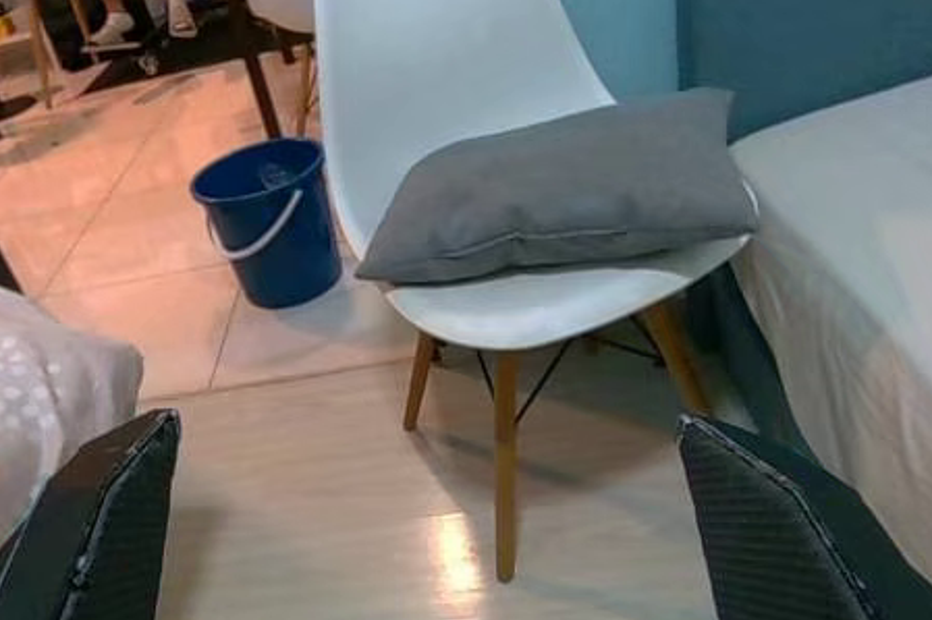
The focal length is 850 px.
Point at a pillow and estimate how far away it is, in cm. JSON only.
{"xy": [617, 183], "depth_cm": 83.2}
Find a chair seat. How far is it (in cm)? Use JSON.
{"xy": [542, 307], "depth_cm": 84.6}
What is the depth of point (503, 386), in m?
0.990
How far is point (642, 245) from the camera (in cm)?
83.0
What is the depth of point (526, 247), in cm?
86.2
